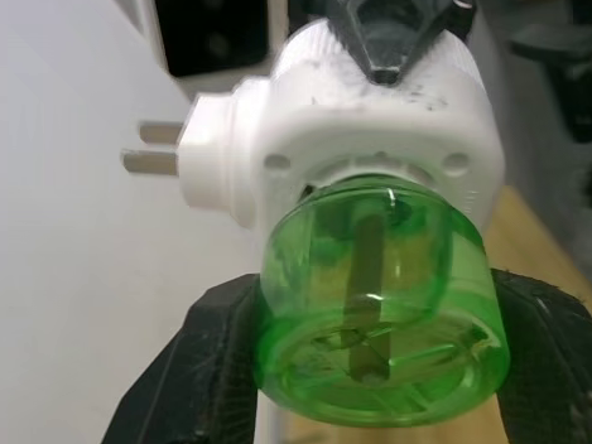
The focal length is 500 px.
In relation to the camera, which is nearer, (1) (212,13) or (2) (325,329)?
(2) (325,329)

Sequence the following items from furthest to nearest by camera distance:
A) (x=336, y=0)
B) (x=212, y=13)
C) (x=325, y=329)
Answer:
(x=212, y=13), (x=336, y=0), (x=325, y=329)

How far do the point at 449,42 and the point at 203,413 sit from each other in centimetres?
8.7

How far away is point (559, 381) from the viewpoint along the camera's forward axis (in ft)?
0.208

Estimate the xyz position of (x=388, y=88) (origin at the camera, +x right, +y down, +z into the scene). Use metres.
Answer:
(0.017, -0.025, 0.093)

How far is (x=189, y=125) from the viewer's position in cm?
11.2

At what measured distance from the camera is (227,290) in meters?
0.086

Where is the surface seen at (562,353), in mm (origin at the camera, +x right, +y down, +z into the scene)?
(36, 18, 64)

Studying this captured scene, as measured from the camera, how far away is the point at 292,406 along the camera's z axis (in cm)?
8.6

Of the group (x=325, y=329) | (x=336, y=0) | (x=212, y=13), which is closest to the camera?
(x=325, y=329)

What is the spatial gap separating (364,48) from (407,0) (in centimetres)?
1.7

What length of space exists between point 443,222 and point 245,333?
0.123 feet

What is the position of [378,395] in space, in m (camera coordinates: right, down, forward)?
(0.014, 0.030, 0.085)

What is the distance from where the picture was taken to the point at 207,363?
67 mm

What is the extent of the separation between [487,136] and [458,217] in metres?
0.019

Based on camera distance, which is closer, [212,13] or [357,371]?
[357,371]

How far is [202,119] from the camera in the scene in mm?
112

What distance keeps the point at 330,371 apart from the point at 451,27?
7.8 cm

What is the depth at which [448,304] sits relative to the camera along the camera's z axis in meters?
0.071

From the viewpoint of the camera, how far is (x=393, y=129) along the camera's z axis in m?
0.091

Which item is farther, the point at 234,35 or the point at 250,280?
the point at 234,35

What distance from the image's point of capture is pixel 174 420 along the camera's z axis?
6.0 cm

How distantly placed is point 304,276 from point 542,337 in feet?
0.119
